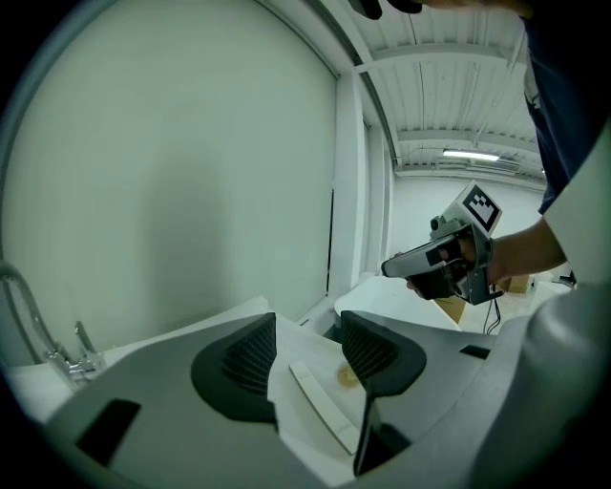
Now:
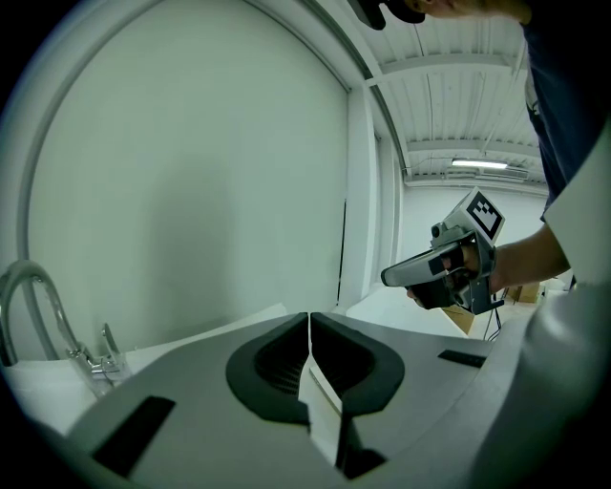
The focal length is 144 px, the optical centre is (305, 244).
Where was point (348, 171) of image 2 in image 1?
[336, 159]
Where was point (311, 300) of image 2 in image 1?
[300, 290]
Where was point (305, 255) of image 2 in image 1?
[290, 246]
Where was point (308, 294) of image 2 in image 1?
[296, 286]
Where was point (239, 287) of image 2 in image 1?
[220, 281]
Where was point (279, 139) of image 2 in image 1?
[260, 125]
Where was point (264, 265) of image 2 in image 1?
[246, 258]
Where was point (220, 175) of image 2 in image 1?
[195, 164]
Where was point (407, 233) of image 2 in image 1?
[397, 223]
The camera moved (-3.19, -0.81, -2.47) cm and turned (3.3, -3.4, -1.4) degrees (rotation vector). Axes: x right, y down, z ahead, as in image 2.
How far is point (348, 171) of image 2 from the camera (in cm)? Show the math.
Same point in image 1: (336, 159)
Lens distortion: too large to triangulate
Estimated depth: about 107.9 cm
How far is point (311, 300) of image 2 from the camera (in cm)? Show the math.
Same point in image 1: (300, 290)
Lens distortion: small
Corrected for the turn = (300, 290) rotated by (-3.3, 3.4, 1.4) degrees = (307, 299)
Parallax in x = 307 - 311 = -4 px, too small to triangulate
Estimated depth: about 84.0 cm
